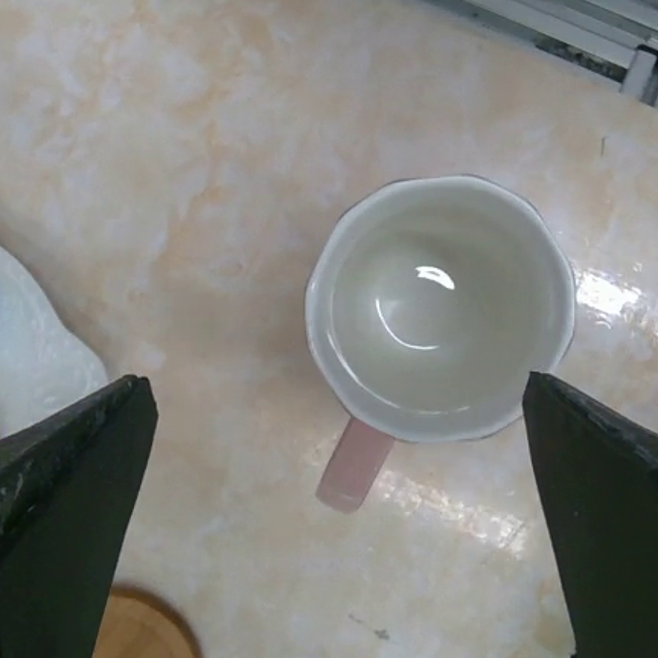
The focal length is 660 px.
**Question:** Is the pale pink mug too wide to fit between the fingers when they open to 4 cm?
**Answer:** Yep

**Question:** Which side of the image should the pale pink mug move toward to become horizontally centred?
**Answer:** Left

